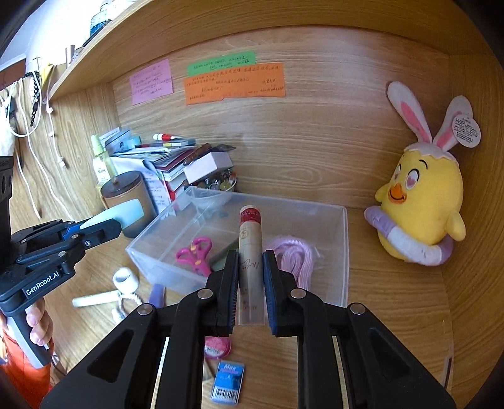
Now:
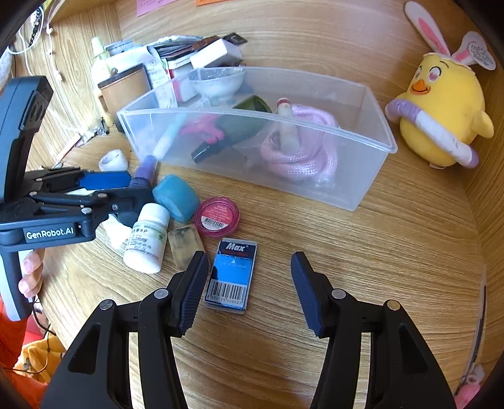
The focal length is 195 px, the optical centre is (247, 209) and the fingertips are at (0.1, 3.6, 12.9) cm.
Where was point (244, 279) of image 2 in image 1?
[236, 387]
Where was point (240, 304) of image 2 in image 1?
[234, 400]
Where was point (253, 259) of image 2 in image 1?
[242, 375]
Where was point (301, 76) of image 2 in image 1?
[283, 203]
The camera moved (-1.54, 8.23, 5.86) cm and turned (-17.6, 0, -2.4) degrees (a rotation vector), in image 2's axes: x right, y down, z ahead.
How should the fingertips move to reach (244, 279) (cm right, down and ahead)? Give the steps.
In image 1: (236, 387)
Lens distortion: too large to triangulate
Depth ~ 12.0 cm
Right of the camera ~ -0.2 cm
Down from the camera ~ 4.5 cm
Offset = (right, down, depth) - fingertips = (-0.2, 4.5, 12.0) - (0.1, 3.6, 12.9) = (-0.3, 0.9, -0.9) cm
Would the fingertips close on that exact spot? yes
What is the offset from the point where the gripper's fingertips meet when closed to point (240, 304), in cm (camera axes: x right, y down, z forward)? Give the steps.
In image 1: (234, 400)
Lens distortion: too large to triangulate
Depth ~ 11.0 cm
Right of the camera ~ -0.5 cm
Down from the camera ~ 5.8 cm
Offset = (right, down, depth) - fingertips = (-0.5, 5.8, 11.0) - (0.1, 3.6, 12.9) = (-0.6, 2.2, -1.9) cm
Would the fingertips close on that exact spot? maybe
